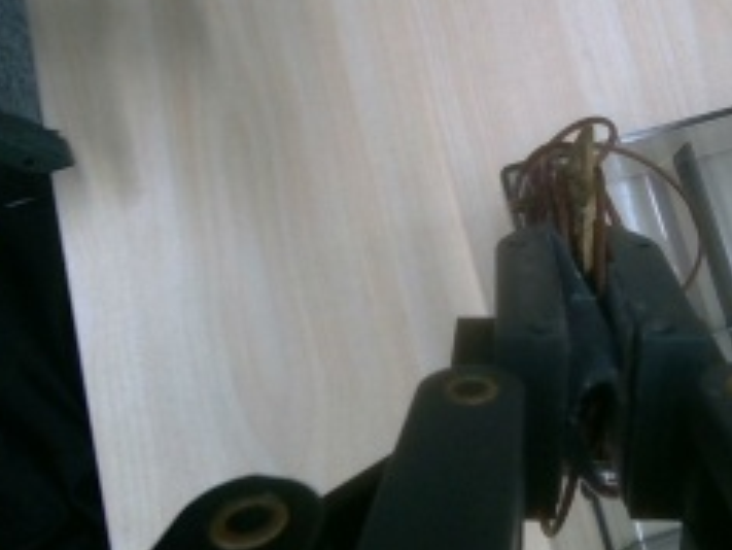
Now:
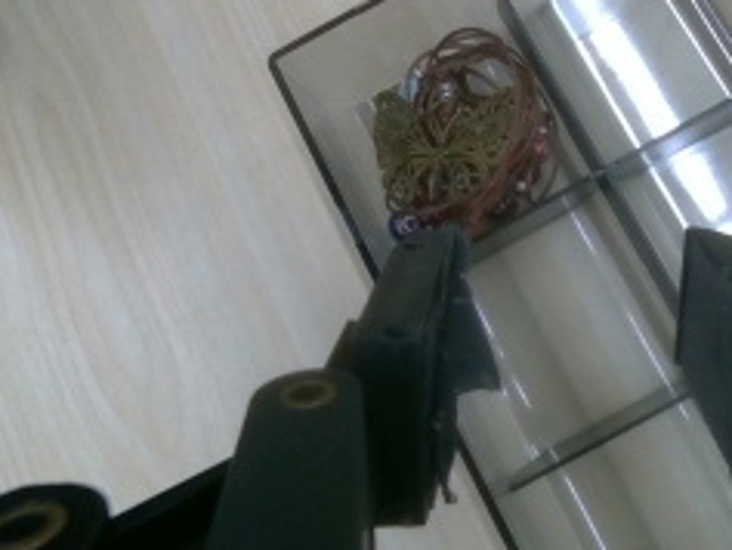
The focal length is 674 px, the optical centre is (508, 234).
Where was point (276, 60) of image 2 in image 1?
[503, 172]
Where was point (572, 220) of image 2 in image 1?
hidden
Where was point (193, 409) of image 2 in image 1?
[320, 435]
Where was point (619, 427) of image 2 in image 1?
hidden
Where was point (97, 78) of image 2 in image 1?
[290, 113]
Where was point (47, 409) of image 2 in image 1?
[183, 404]
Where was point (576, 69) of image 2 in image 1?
[720, 219]
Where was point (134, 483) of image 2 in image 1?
hidden
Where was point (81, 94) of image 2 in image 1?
[273, 124]
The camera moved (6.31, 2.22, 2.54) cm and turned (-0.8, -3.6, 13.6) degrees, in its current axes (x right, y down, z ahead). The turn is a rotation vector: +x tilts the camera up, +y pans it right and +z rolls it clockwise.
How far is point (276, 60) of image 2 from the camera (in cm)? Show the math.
Same point in image 1: (503, 172)
Lens distortion: small
With the camera's turn undone = (503, 172) rotated by (0.8, 3.6, -13.6) degrees = (529, 160)
Parallax in x = 529 - 276 = 253 px
Pixels from centre = 529 - 508 = 21 px
Depth = (focal length * move right - pixels from centre * move ahead) / parallax = (674 * 6.31 - 21 * 2.54) / 253 = (4252.94 - 53.34) / 253 = 4199.6 / 253 = 16.6 cm
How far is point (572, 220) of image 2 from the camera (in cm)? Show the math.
Same point in image 1: hidden, so can't triangulate
Depth by eye ~ 19.5 cm
